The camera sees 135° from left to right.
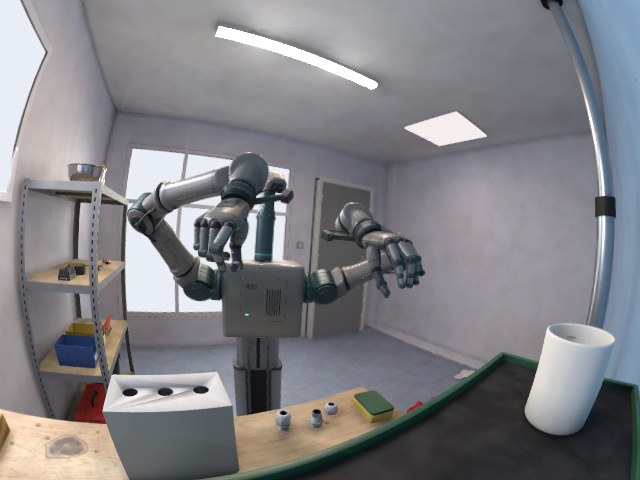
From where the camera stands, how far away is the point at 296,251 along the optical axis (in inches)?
129.59

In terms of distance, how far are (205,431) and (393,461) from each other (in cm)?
30.4

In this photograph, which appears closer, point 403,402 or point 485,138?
point 403,402

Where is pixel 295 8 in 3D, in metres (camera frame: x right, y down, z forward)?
(-0.128, -1.207, 1.052)

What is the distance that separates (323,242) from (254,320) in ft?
8.463

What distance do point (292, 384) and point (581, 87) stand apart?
2.751 metres

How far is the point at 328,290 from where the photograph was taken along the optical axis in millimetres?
871

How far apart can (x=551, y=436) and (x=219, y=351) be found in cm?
300.7

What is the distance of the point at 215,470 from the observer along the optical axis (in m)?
0.319

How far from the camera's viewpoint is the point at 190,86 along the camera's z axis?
1.844m

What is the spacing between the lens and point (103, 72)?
136.3cm

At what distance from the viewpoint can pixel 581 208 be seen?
1.691 m

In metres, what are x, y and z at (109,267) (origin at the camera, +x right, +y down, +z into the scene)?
(-1.354, 0.177, 1.378)

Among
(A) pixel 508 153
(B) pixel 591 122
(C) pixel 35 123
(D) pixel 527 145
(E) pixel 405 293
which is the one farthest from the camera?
(E) pixel 405 293

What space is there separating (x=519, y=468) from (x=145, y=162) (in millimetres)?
3159

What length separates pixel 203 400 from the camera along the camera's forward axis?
33.7cm

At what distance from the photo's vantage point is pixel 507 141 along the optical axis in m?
2.340

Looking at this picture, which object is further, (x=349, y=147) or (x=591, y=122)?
(x=349, y=147)

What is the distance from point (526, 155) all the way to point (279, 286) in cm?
286.8

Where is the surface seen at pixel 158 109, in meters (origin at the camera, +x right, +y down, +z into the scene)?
(-1.643, -1.328, 2.205)

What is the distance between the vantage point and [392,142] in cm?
303.2

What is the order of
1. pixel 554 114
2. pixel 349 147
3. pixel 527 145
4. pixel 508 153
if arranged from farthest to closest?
pixel 349 147, pixel 508 153, pixel 527 145, pixel 554 114

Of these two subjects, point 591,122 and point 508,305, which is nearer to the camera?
point 591,122
